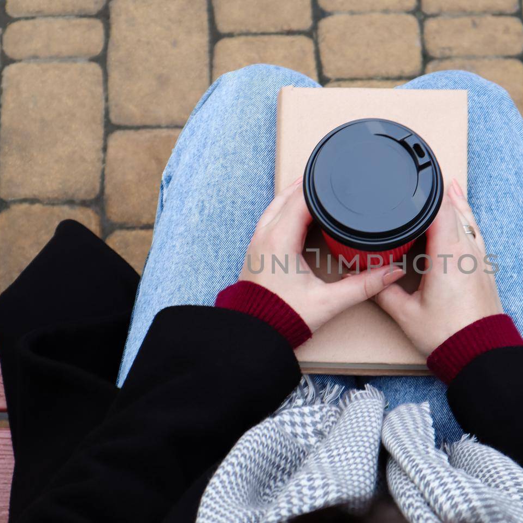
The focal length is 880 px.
Question: distance from the burgundy knit cuff @ (265, 310) to the red paper cup @ (372, 190)? A rough figure will do.
Answer: roughly 0.13 meters

Question: The kraft paper book @ (298, 142) is how far from the blue jeans @ (244, 187)? A rough figure will do.
Answer: roughly 0.07 meters

Question: Say the depth of the blue jeans. A rough figure will do.
Answer: roughly 0.70 meters

Question: How far is the burgundy knit cuff @ (265, 310) from where the picture was taken? A rough figure will do.
Answer: roughly 0.61 meters

Question: Depth to the red paper cup @ (372, 190), please. A rough figure will do.
Answer: roughly 0.53 meters

